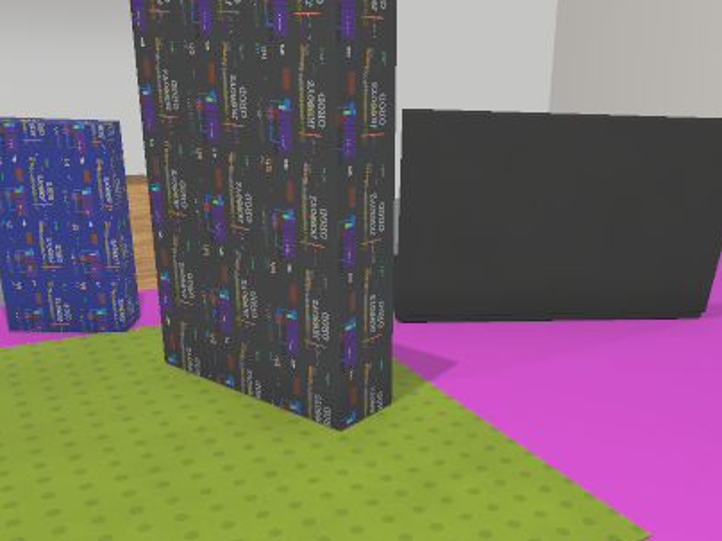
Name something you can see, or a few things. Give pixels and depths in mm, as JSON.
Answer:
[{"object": "laptop", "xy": [562, 215], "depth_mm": 660}, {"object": "box", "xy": [59, 224], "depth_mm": 653}]

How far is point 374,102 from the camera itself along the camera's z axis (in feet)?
1.525

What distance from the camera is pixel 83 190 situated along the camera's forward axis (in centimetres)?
64.5

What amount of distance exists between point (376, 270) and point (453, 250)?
19.1cm

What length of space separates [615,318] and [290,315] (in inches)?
13.86

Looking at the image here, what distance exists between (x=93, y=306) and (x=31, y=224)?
0.260 ft

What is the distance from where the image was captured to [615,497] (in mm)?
418

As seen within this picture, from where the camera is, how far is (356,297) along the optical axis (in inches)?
19.08

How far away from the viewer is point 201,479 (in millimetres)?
446

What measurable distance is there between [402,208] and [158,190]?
0.644ft

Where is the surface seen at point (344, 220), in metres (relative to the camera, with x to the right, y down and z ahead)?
(-0.009, -0.029, 0.463)

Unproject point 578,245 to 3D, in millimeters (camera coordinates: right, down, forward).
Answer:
(194, -23, 673)

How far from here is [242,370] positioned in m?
0.550

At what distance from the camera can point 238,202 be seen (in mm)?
514

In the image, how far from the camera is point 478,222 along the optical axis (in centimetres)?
66.0

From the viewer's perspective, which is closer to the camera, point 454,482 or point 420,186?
point 454,482
